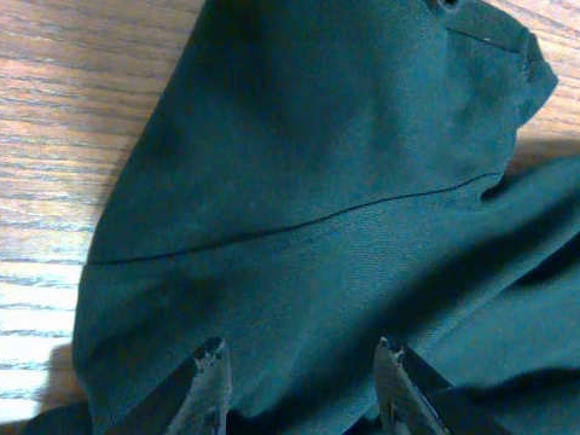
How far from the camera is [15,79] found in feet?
0.434

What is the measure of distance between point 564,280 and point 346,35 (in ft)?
0.563

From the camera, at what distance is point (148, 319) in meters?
0.150

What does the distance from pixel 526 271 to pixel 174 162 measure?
0.169m

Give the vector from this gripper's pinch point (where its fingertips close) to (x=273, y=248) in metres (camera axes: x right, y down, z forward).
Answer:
(-0.009, -0.021, 0.064)

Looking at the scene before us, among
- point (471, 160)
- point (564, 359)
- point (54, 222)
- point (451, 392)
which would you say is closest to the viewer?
point (451, 392)

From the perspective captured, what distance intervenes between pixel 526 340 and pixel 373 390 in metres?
0.105

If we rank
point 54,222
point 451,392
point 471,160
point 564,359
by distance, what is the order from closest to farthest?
1. point 451,392
2. point 54,222
3. point 471,160
4. point 564,359

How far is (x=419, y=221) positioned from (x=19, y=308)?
16.3 cm

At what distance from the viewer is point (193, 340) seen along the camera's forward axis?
149 millimetres

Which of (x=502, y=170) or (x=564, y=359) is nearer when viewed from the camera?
(x=502, y=170)

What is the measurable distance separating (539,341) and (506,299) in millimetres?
44

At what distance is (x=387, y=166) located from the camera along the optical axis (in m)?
0.163

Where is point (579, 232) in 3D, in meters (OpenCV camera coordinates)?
(0.163, 0.008, 0.213)

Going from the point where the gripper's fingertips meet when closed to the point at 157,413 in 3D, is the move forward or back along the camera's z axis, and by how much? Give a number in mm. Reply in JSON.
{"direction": "back", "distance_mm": 35}

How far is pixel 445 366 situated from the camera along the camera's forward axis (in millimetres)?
200

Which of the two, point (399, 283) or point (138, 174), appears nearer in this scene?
point (138, 174)

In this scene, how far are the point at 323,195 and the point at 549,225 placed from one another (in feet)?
0.402

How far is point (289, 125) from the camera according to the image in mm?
153

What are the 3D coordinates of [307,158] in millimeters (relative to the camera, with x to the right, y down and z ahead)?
(7, -23, 155)

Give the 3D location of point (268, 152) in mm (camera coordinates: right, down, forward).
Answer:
(-8, -25, 153)

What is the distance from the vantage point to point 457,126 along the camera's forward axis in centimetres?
16.8

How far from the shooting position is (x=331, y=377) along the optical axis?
0.172 metres

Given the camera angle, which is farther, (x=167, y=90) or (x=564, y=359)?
(x=564, y=359)

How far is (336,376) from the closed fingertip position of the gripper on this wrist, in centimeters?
8.7

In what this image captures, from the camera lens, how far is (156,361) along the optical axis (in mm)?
144

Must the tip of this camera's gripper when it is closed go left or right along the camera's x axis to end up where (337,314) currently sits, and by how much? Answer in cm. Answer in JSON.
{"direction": "right", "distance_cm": 1.9}
